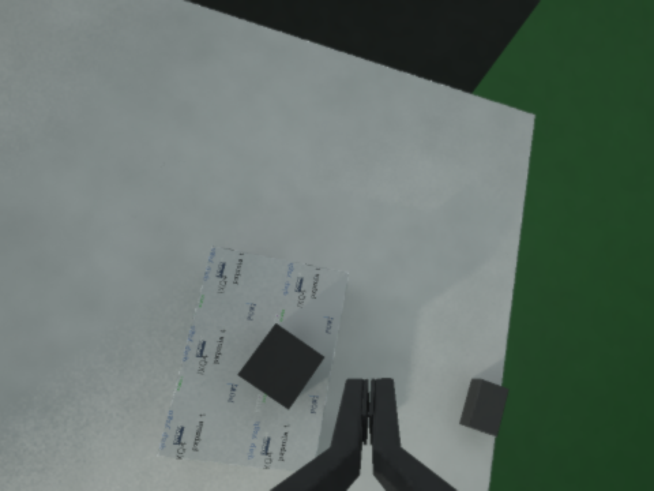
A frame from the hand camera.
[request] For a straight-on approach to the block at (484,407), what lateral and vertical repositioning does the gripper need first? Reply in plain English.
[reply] The lateral and vertical move bringing the gripper in line with the block at (484,407) is 85 millimetres right and 187 millimetres down.
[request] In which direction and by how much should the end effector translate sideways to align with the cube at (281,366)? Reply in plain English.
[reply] Taken left-right from the claw, the cube at (281,366) is located 69 millimetres left.
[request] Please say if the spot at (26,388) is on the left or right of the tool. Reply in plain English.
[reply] Compared with the jaws, the spot at (26,388) is off to the left.
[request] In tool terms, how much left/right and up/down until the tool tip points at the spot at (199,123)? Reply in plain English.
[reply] You point straight at the spot at (199,123) after moving 167 millimetres left and 33 millimetres up.
